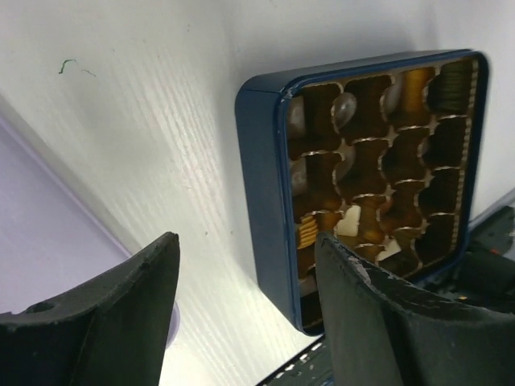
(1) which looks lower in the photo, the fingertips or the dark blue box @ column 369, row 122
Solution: the fingertips
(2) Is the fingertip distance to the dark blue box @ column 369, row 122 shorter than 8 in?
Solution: yes
